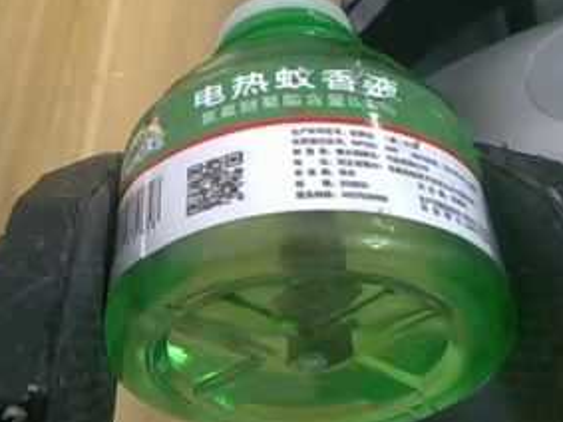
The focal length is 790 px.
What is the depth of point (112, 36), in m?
0.321
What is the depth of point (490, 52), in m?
0.427
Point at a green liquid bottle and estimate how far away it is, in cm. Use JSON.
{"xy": [303, 219], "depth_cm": 6.8}
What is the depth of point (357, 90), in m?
0.079
